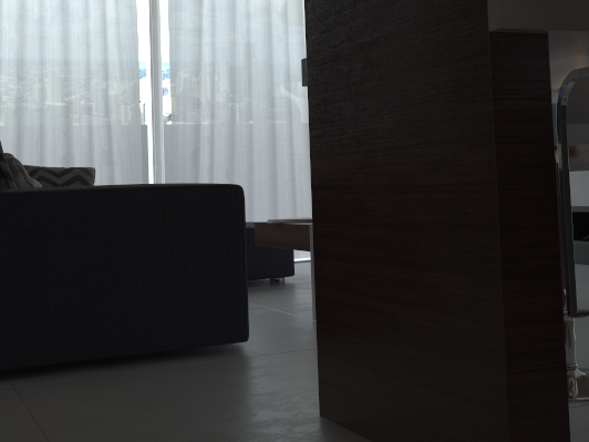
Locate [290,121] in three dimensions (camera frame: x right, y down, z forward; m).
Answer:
(-0.03, -0.67, 6.53)

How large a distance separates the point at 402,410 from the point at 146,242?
1.29 m

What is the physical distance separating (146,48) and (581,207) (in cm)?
296

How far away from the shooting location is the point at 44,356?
109 inches

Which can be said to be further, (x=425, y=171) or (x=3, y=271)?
(x=3, y=271)

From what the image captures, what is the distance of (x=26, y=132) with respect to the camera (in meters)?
5.99

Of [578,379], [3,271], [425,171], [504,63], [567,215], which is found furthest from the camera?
[3,271]

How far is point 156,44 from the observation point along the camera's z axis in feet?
20.8

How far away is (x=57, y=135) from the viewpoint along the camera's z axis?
20.0 ft

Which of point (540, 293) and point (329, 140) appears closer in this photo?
point (540, 293)

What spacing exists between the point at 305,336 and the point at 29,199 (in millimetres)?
997

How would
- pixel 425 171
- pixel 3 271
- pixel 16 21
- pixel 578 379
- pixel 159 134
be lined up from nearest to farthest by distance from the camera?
pixel 425 171 → pixel 578 379 → pixel 3 271 → pixel 16 21 → pixel 159 134

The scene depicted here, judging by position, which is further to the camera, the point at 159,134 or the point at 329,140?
the point at 159,134

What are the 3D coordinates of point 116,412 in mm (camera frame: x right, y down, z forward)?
(-389, 419, 2275)

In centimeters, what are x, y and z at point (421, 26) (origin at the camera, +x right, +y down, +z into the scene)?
(21, -33, 161)

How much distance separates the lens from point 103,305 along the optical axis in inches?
111

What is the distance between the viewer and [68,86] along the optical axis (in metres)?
6.03

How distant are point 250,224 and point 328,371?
3232mm

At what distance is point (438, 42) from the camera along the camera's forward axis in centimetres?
156

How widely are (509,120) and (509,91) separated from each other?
43 millimetres

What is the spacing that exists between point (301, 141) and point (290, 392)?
170 inches

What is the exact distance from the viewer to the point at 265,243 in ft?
13.6

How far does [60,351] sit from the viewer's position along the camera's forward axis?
2787 mm
